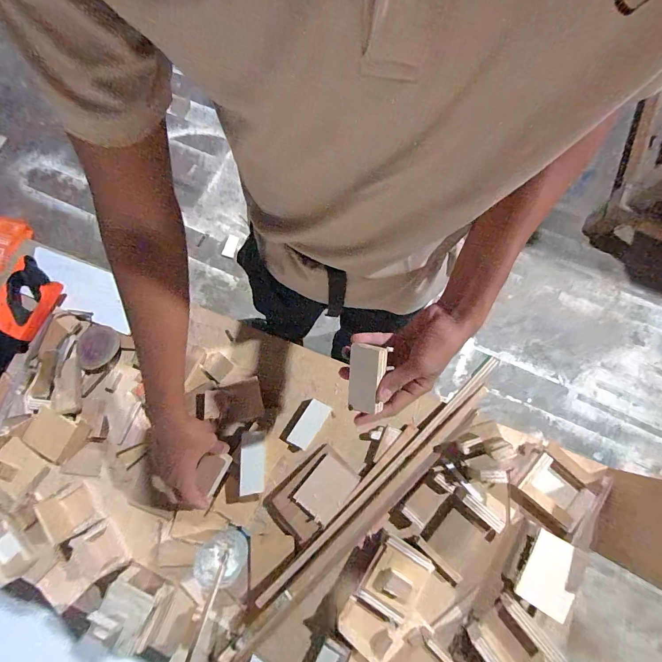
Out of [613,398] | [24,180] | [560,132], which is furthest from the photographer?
[24,180]

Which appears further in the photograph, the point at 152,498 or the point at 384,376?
the point at 152,498

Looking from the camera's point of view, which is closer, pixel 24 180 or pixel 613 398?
pixel 613 398

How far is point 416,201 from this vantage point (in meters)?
0.287

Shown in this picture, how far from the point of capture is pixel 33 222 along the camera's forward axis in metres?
1.518

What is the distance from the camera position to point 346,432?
597 millimetres

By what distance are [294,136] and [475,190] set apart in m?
0.147

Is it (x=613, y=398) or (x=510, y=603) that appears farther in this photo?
(x=613, y=398)

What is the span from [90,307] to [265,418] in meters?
0.414

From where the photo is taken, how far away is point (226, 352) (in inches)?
24.95

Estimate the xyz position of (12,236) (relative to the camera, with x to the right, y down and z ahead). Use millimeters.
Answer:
(-1376, -407, 1485)

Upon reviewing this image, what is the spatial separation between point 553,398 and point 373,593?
121.8 centimetres

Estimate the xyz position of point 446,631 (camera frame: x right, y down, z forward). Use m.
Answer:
(0.175, 0.455, 0.520)

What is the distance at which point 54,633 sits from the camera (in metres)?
0.876

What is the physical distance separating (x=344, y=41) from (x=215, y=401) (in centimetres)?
53.3

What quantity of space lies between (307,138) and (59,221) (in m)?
1.843

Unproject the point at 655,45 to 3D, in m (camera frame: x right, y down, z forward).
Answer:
(0.169, -0.149, 0.179)

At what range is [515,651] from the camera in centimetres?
48.4

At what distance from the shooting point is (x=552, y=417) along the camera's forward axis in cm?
136.0

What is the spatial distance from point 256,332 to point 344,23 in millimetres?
522

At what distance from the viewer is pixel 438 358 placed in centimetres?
36.6

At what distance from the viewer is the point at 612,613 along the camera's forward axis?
4.136ft

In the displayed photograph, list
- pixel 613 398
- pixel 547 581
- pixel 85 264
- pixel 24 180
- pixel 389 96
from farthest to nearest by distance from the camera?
pixel 24 180 → pixel 613 398 → pixel 85 264 → pixel 547 581 → pixel 389 96
